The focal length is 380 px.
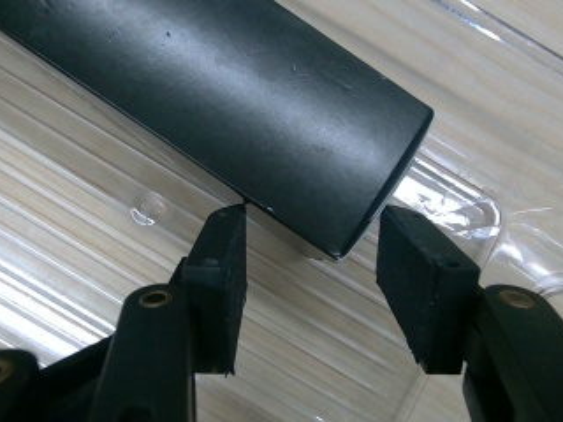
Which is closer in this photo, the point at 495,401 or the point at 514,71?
the point at 495,401

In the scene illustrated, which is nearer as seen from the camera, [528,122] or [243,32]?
[243,32]

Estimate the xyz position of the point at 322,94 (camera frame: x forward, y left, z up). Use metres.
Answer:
(0.102, -0.011, 0.031)

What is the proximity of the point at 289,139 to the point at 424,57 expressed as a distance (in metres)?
0.09

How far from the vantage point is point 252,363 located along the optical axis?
148 millimetres

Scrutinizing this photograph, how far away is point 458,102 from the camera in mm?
168

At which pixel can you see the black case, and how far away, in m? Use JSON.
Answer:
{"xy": [243, 97], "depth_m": 0.114}

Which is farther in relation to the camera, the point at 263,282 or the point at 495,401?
the point at 263,282

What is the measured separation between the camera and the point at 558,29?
17.7 cm

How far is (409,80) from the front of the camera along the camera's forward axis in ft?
0.55

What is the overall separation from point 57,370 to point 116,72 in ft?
0.29

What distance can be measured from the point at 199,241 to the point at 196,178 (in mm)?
77

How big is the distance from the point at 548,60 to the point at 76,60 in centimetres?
19.6

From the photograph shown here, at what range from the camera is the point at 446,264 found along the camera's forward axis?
0.07 metres

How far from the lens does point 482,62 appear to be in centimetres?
17.1

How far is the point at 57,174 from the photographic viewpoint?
0.15 meters

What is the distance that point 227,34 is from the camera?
0.313 ft

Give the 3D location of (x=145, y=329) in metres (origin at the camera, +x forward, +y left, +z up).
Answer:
(0.061, 0.022, -0.019)
